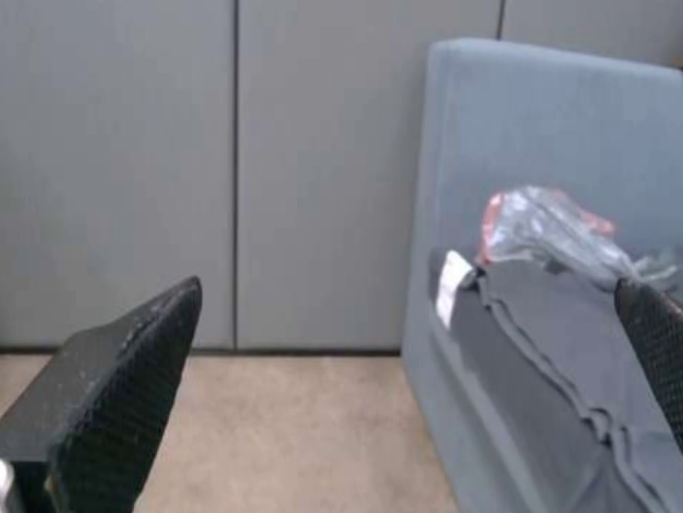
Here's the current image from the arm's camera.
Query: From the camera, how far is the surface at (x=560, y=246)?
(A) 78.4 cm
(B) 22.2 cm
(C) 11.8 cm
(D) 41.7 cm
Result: A
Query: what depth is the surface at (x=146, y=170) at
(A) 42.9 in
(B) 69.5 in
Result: A
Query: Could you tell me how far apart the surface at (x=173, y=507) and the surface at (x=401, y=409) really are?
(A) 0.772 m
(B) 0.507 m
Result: B
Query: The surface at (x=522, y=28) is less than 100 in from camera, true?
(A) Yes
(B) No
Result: A
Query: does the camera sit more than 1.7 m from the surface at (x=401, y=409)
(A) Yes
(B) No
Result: B
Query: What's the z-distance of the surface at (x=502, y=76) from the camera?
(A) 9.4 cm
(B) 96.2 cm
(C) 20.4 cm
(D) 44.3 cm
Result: B
